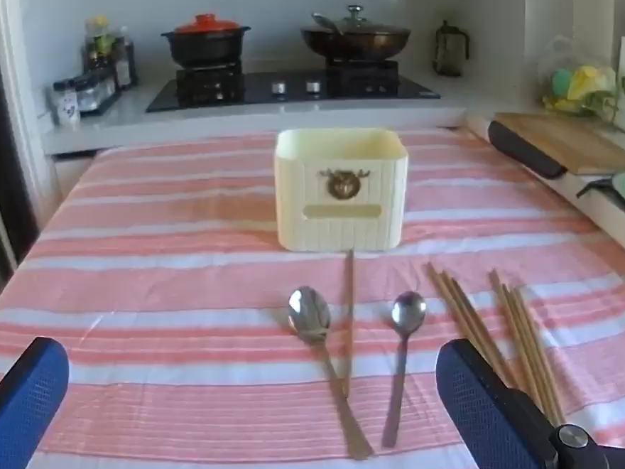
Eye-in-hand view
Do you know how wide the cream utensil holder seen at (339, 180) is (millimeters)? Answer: about 156 millimeters
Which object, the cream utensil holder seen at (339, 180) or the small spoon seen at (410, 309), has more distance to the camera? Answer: the cream utensil holder
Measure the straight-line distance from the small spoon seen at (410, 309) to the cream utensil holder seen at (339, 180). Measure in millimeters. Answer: about 169 millimeters
